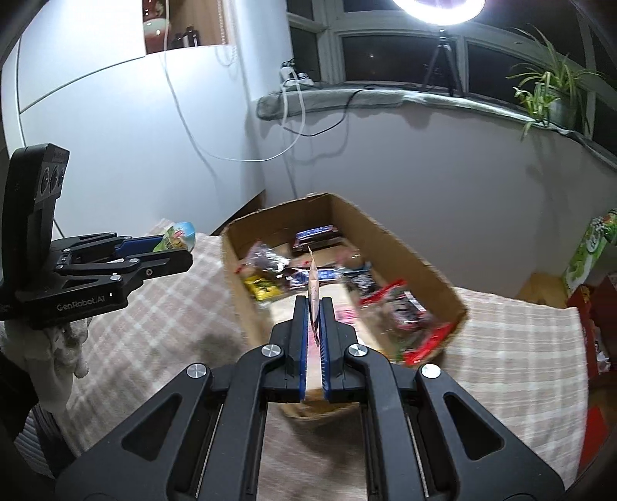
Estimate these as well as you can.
> camera to the point at [290, 150] distance pls
(A) 43 in
(B) 27 in
(B)
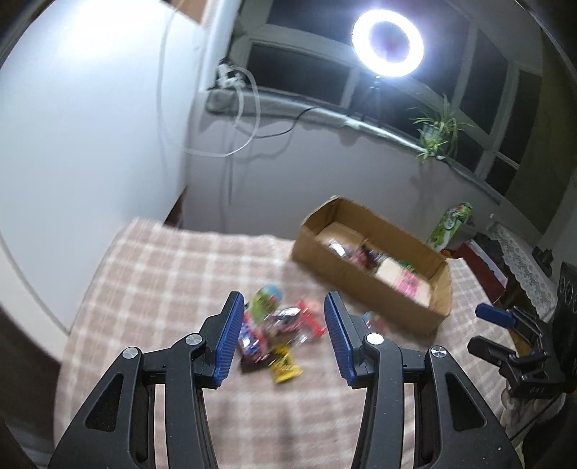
> camera to the point at [368, 131] distance pls
(A) 17 in
(B) 24 in
(B)
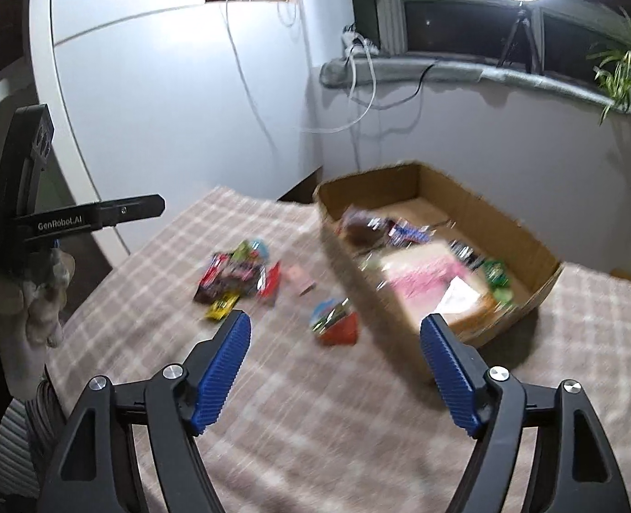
> camera to the point at [325, 385] distance pls
(A) 4 in
(B) 9 in
(C) 17 in
(D) 2 in
(B)
